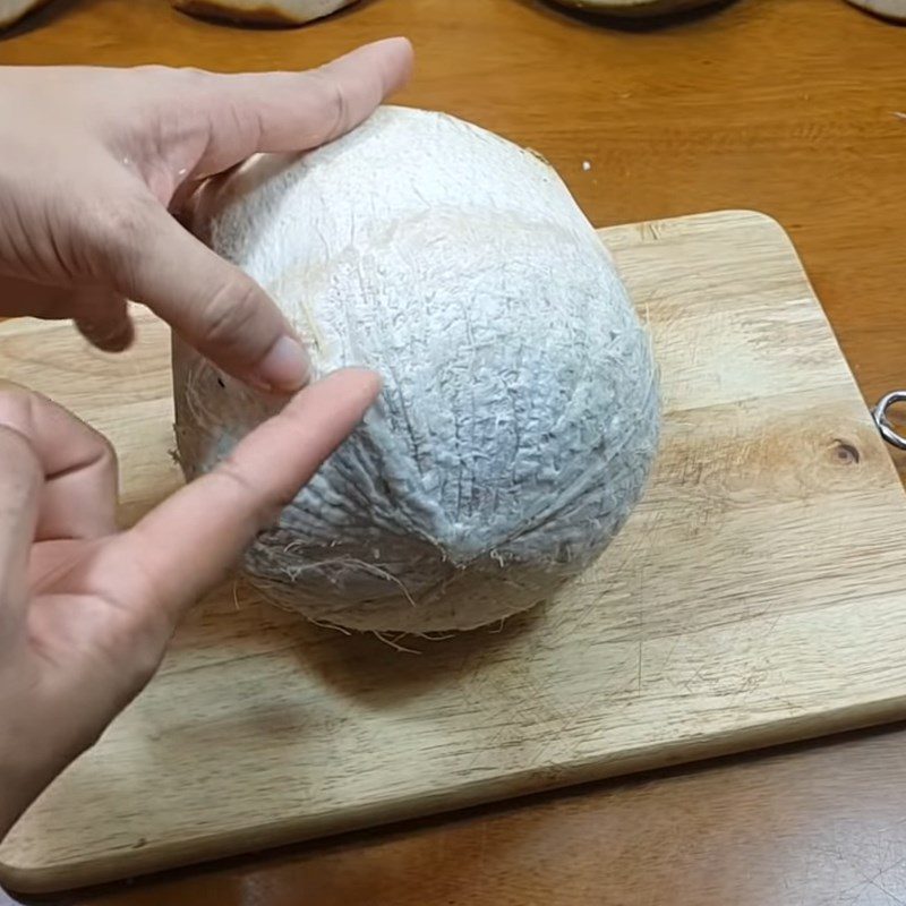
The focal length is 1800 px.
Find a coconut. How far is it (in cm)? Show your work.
Location: (450, 361)
Endpoints: (377, 112), (490, 620)
Apparent size = √((490 - 377)² + (620 - 112)²) = 520 px
Actual size ≈ 13.5 cm
Depth = focal length × actual size / apparent size = 1800 × 13.5 / 520 = 46.7 cm
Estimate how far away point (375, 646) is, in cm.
54.6
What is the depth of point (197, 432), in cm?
48.1
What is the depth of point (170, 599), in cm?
39.6
